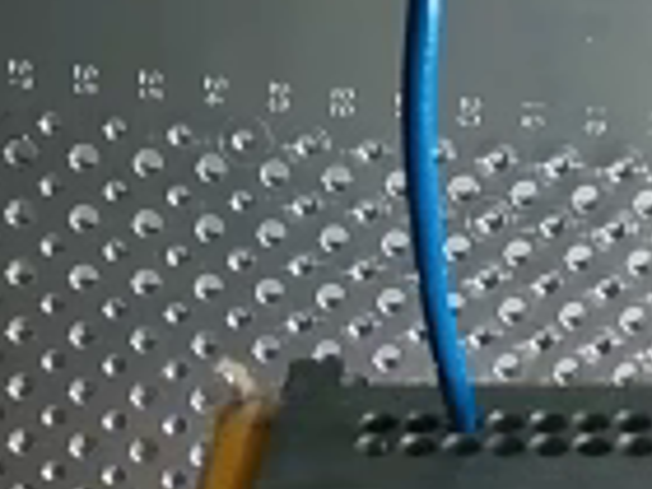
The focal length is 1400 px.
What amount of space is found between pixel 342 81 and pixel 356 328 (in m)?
0.083

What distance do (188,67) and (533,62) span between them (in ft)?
0.351

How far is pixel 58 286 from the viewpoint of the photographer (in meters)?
0.468

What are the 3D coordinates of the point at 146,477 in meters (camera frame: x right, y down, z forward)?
(-0.060, 0.079, 0.486)

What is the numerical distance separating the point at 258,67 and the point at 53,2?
2.53 inches

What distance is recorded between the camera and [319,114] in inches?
17.43

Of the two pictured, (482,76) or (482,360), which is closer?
(482,76)

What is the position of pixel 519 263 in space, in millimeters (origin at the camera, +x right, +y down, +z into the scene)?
(63, 6, 451)

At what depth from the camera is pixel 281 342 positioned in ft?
1.531

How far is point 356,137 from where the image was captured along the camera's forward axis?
17.46 inches

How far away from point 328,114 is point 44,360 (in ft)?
0.418

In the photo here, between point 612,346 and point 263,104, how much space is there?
0.138 m

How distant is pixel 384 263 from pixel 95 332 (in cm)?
9.8

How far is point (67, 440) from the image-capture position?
485mm

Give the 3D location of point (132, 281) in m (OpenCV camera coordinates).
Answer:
(-0.062, 0.012, 0.465)

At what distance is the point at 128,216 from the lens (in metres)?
0.459

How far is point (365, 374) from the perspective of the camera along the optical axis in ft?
1.534

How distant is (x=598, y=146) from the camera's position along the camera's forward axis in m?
0.437

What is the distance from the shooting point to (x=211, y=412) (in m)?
0.476
